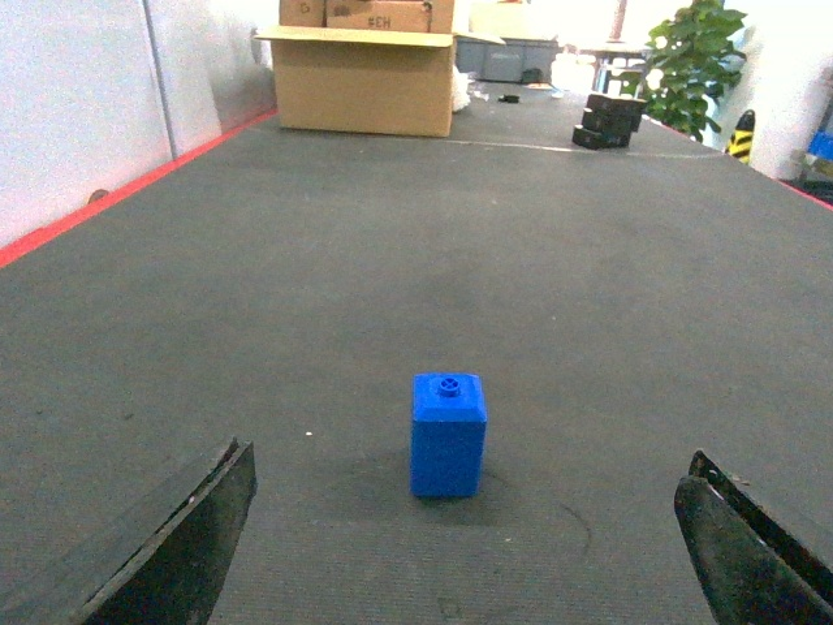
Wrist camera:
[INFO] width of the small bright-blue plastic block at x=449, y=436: 0.045 m.
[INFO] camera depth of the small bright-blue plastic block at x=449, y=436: 0.321 m.
